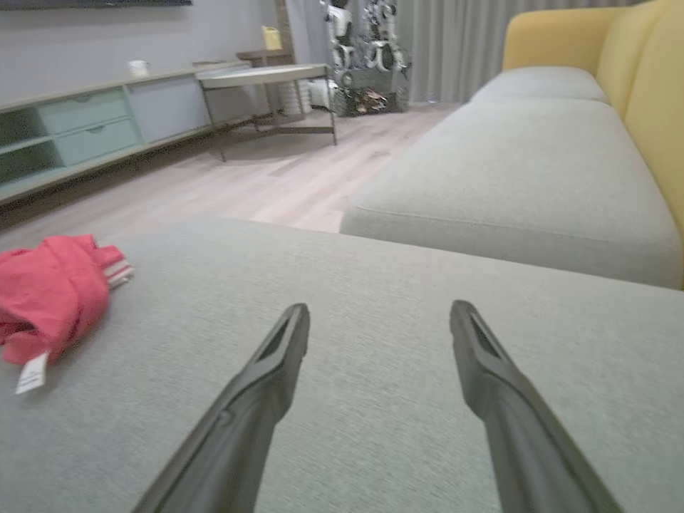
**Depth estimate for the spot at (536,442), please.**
About 58 millimetres

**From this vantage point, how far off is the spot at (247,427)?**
About 69 millimetres

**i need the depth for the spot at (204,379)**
About 275 millimetres

